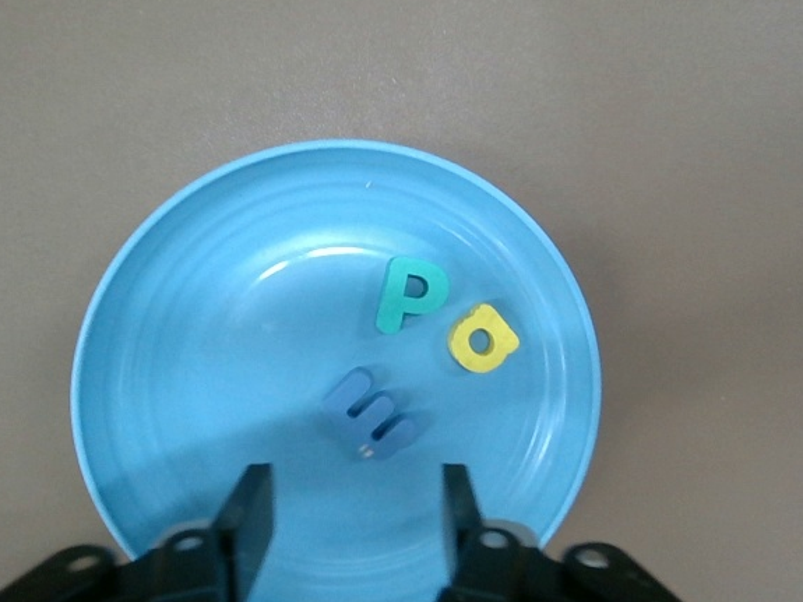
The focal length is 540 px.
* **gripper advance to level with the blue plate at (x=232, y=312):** 5.2 centimeters
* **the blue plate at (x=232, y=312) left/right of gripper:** left
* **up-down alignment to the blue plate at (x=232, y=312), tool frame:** up by 4.8 centimeters
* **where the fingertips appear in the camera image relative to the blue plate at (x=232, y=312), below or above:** below
